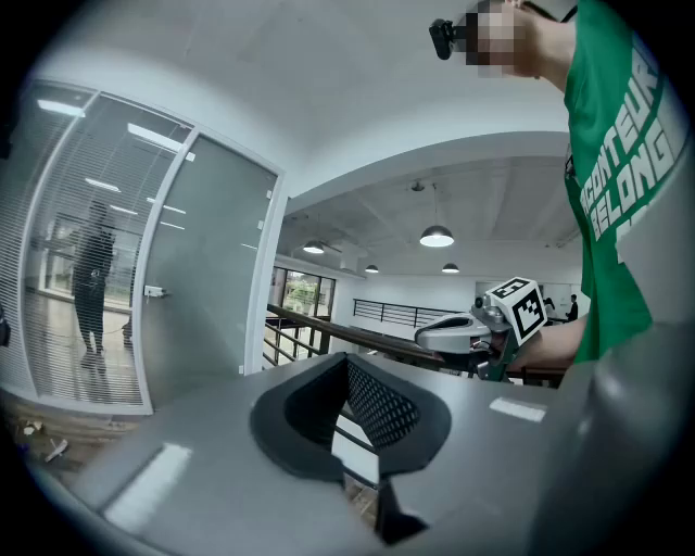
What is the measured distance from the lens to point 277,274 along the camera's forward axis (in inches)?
205.59

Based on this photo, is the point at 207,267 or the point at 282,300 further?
the point at 282,300

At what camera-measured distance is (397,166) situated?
104.2 cm

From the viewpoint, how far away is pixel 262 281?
55.02 inches

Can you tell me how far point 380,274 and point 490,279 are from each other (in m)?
4.248

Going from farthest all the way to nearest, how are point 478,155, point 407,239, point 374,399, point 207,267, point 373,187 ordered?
point 407,239 → point 373,187 → point 207,267 → point 478,155 → point 374,399

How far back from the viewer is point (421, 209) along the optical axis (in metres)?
3.650

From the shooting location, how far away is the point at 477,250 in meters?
4.899

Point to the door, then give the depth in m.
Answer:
(207, 294), 1.067 m

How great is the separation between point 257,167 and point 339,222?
3580 mm

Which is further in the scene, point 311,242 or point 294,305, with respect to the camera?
point 294,305

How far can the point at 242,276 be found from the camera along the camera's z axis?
1297 millimetres

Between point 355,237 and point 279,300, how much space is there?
3419 mm

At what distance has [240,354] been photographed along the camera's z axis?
126.1 cm

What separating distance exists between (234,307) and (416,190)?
2738mm

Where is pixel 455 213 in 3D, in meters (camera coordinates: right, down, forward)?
(2.677, -1.532, 3.556)

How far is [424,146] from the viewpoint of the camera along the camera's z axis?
0.823 metres

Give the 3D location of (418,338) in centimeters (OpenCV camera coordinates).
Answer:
(10.0, 9.1, 21.5)
